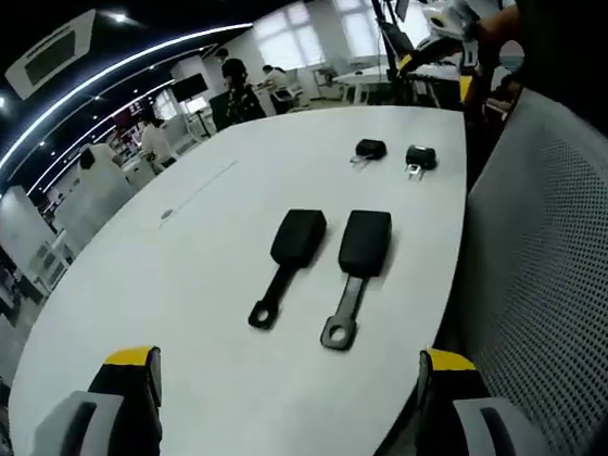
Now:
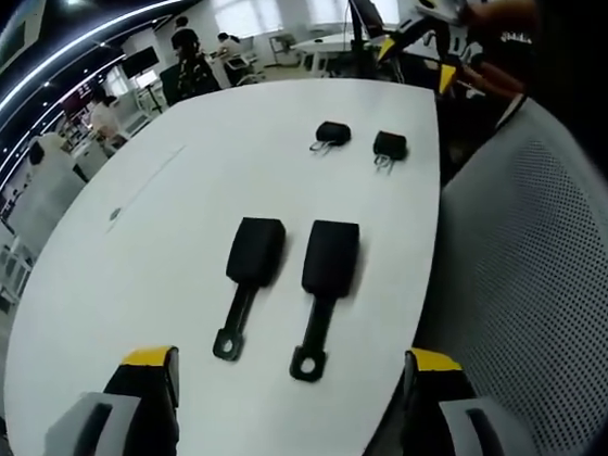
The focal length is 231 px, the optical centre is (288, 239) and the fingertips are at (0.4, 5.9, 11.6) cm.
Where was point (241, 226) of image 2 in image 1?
[287, 216]
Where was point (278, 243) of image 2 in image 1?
[319, 232]
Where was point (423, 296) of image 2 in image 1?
[451, 280]
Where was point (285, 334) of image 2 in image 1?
[318, 307]
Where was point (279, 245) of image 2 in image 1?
[320, 234]
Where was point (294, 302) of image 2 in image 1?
[330, 280]
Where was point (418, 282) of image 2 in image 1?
[445, 271]
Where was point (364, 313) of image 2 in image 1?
[394, 294]
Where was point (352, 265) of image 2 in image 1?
[384, 249]
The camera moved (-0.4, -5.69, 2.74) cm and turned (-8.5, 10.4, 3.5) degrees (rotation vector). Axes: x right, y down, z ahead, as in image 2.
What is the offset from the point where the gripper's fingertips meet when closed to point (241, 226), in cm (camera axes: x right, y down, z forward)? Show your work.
In image 1: (287, 216)
Lens distortion: small
With the camera's turn undone = (287, 216) rotated by (8.5, -10.4, -3.5) degrees = (241, 181)
Parallax in y = 181 - 226 = -45 px
Pixels from centre = 181 - 239 = -58 px
Depth = (focal length · move down - pixels from centre · move ahead) / parallax = (231 · (-5.69) - (-58) · 2.74) / (-45) = (-1314.39 - (-158.92)) / (-45) = -1155.47 / (-45) = 25.7 cm
Right of the camera = (x - centre x) · depth / focal length = (241 - 288) · 25.7 / 231 = -5.2 cm
Down from the camera = (y - centre y) · depth / focal length = (226 - 239) · 25.7 / 231 = -1.4 cm
Offset = (right, down, depth) - fingertips = (-5.2, -1.4, 25.7) - (0.4, 5.9, 11.6) = (-5.6, -7.3, 14.1) cm
If I closed now, would that point be between the fingertips? no
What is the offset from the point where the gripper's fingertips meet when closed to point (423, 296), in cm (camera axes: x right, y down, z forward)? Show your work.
In image 1: (451, 280)
Lens distortion: too large to triangulate
Depth by eye ≈ 19.4 cm
Right of the camera ≈ 13.4 cm
Down from the camera ≈ 5.7 cm
Offset = (right, down, depth) - fingertips = (13.4, 5.7, 19.4) - (0.4, 5.9, 11.6) = (13.0, -0.2, 7.8) cm
If I closed now, would that point be between the fingertips? no
